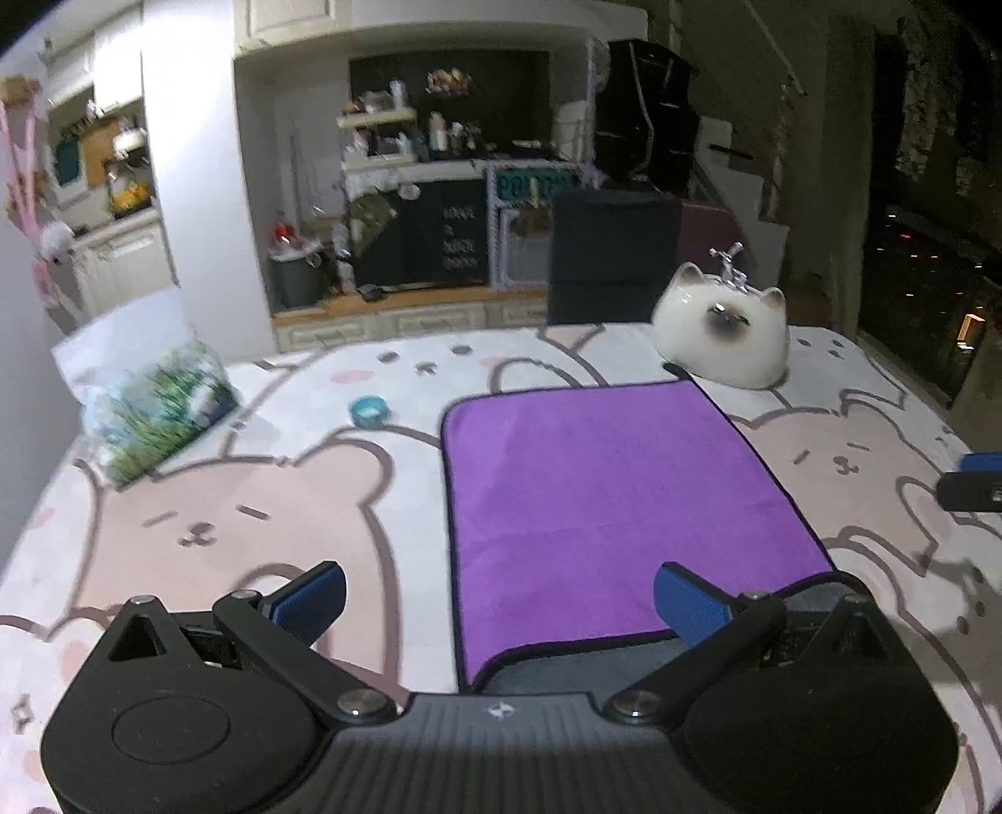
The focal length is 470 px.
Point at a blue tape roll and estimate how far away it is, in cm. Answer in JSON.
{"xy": [370, 411], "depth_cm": 44.7}
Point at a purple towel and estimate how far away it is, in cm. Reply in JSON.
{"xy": [575, 490], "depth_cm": 37.0}
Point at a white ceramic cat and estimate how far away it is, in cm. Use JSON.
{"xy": [721, 329], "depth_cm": 47.1}
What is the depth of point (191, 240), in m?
1.562
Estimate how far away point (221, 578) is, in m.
0.301
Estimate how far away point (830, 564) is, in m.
0.302
